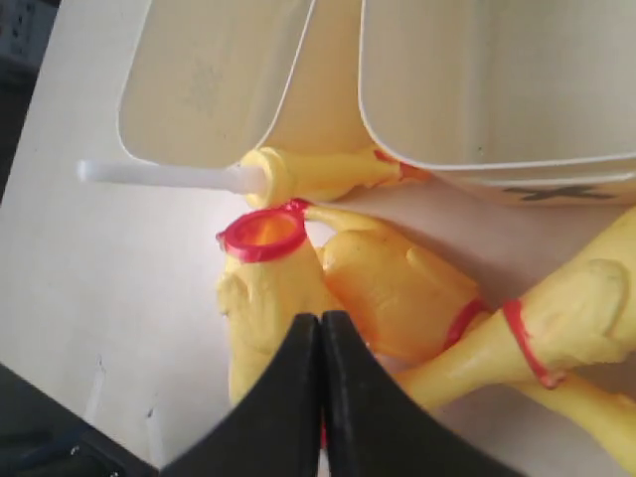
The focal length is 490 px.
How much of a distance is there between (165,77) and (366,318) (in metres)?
0.273

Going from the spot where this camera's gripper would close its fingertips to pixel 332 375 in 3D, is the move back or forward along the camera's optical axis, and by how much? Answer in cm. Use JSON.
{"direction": "back", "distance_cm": 3.0}

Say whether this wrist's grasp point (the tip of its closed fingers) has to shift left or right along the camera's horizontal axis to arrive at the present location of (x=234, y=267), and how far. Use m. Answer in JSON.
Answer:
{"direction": "left", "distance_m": 0.046}

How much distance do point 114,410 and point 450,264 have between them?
0.418m

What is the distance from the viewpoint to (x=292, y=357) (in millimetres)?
94

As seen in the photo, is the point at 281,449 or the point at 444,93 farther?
the point at 444,93

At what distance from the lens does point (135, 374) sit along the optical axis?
54.7 cm

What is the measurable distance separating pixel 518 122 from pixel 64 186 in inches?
24.67

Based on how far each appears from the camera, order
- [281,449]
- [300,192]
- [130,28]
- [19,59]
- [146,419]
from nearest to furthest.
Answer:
[281,449] → [300,192] → [146,419] → [130,28] → [19,59]

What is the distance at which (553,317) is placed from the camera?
251 millimetres

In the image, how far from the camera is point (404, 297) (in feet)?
1.056

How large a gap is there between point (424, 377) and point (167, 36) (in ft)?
1.131

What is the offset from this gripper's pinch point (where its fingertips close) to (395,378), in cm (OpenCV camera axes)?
(4.9, 7.0, 19.8)

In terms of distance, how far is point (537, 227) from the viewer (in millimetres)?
345

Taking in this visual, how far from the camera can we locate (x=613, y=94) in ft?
1.083

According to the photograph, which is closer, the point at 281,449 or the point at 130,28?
the point at 281,449

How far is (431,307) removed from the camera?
31.6 centimetres

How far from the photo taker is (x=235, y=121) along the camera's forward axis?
492mm

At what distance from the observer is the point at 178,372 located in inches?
20.06

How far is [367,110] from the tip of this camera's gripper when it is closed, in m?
0.161

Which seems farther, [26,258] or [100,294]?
[26,258]

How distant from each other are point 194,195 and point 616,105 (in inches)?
16.02

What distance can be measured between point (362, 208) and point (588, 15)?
21.6cm

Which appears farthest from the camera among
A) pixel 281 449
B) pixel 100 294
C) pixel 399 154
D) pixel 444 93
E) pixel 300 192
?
pixel 100 294

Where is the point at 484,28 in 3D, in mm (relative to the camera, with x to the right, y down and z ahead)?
(133, -150, 391)

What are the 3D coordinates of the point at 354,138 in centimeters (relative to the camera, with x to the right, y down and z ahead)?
(3.0, -6.4, 39.6)

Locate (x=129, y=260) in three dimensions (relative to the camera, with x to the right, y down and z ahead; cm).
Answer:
(-22.6, 5.2, 59.5)
